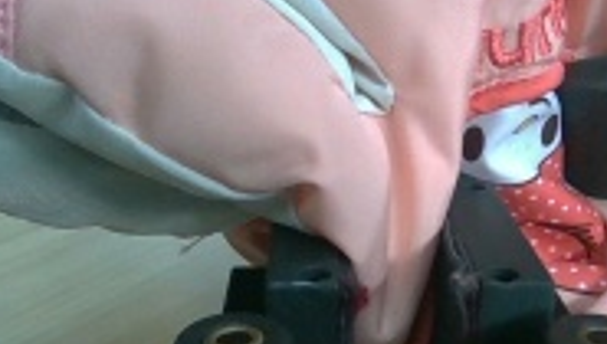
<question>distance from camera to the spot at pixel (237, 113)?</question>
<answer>7.1 centimeters.</answer>
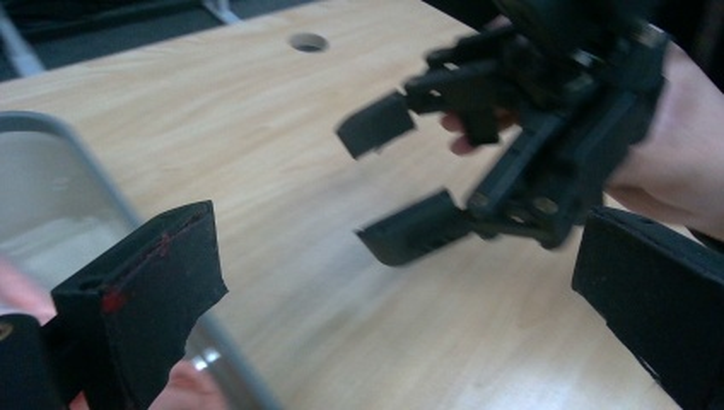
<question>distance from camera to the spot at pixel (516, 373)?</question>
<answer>24.8 centimeters.</answer>
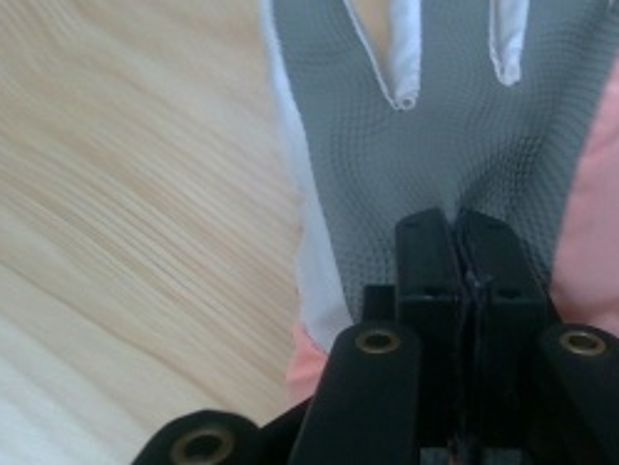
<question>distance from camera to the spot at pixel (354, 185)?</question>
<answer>12.6 centimeters.</answer>
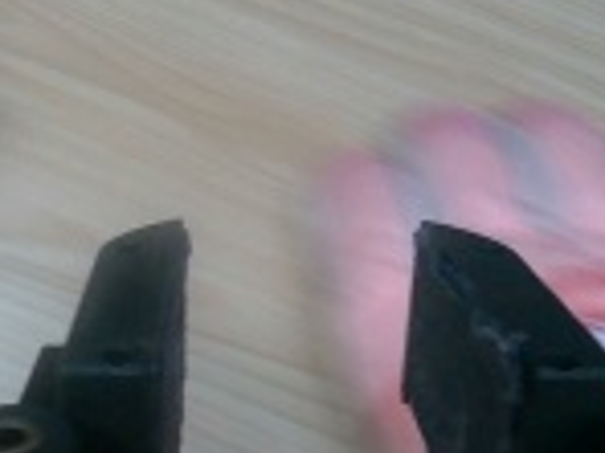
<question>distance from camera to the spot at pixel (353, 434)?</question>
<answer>21.6 centimeters.</answer>
